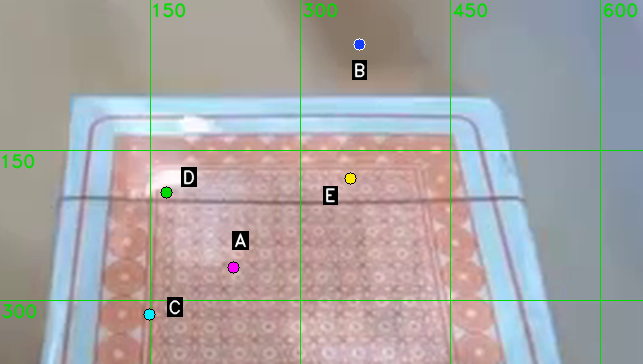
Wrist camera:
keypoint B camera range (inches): 8.3
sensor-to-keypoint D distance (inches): 4.1
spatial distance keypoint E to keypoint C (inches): 1.3
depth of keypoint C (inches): 3.7
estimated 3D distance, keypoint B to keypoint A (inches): 4.9
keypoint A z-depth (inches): 3.9
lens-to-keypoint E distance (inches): 4.3
